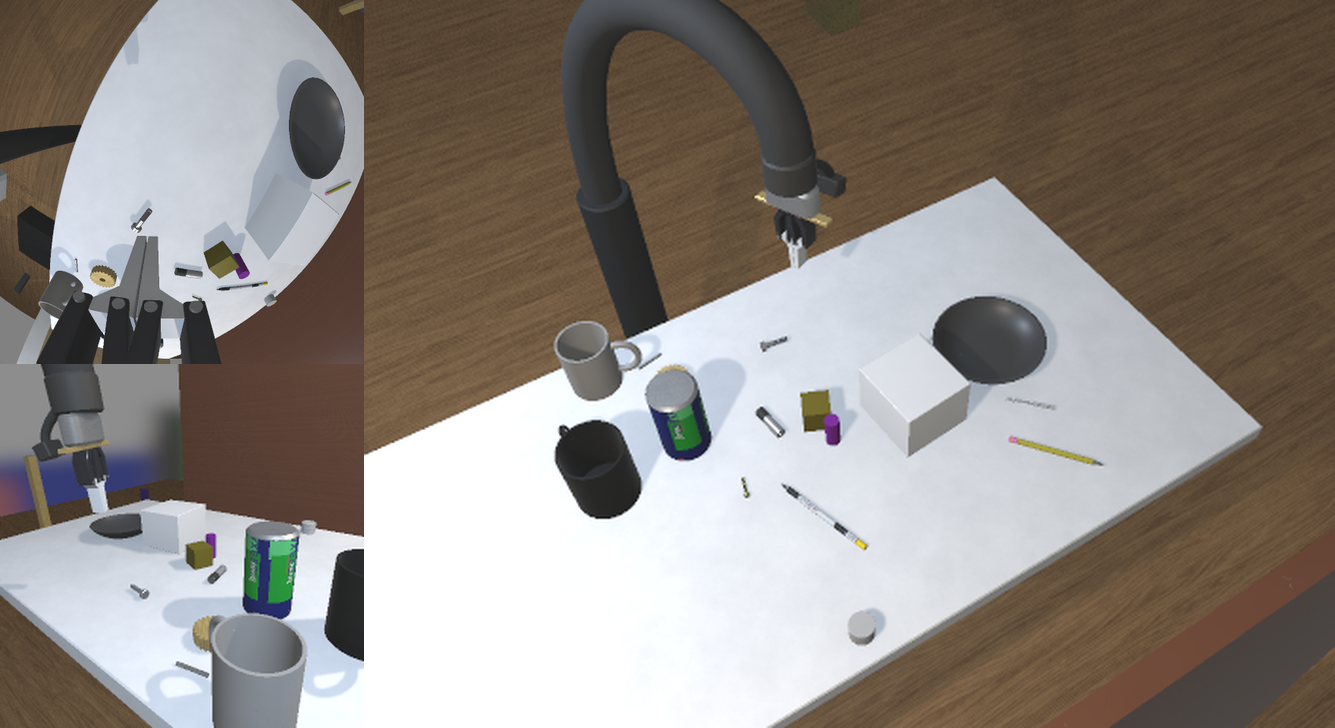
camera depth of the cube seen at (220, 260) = 232 mm.
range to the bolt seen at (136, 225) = 224 mm.
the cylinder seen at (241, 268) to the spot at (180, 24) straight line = 371 mm.
